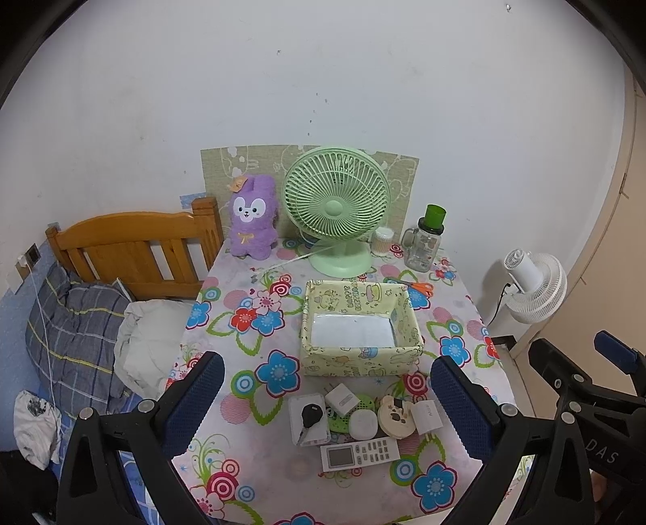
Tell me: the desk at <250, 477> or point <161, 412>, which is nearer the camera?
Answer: point <161, 412>
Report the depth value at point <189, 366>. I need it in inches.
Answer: around 16.2 inches
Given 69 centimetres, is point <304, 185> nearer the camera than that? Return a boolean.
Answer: true
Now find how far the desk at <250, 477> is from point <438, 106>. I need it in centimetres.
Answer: around 88.6 centimetres
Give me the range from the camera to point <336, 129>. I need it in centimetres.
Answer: around 54.0 centimetres
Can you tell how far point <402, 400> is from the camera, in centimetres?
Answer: around 38.6 centimetres
